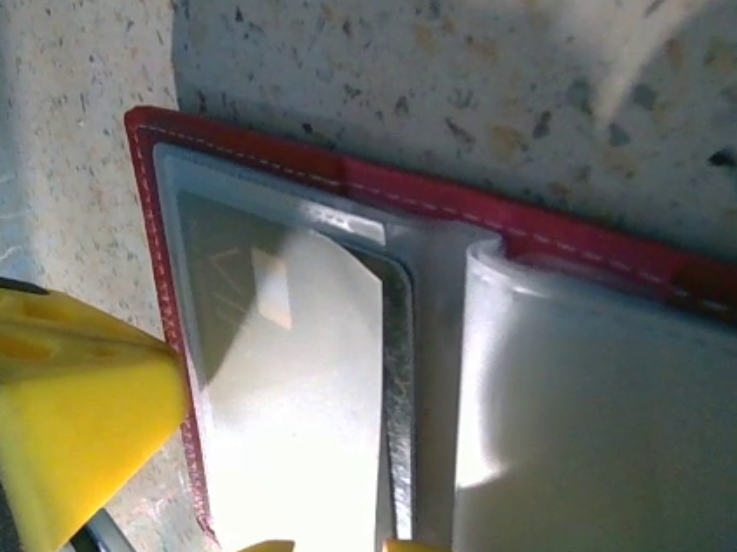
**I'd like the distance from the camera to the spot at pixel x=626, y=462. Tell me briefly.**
In this image, the depth of the spot at pixel x=626, y=462 is roughly 6.5 cm.

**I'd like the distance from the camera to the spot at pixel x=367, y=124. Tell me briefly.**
In this image, the depth of the spot at pixel x=367, y=124 is roughly 8.7 cm.

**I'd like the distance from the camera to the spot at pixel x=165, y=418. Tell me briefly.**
In this image, the depth of the spot at pixel x=165, y=418 is roughly 12.6 cm.

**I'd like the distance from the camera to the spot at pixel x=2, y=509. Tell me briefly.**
In this image, the depth of the spot at pixel x=2, y=509 is roughly 10.4 cm.

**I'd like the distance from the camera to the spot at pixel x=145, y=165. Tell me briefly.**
In this image, the depth of the spot at pixel x=145, y=165 is roughly 12.8 cm.

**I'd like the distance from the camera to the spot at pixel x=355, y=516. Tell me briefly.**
In this image, the depth of the spot at pixel x=355, y=516 is roughly 11.0 cm.

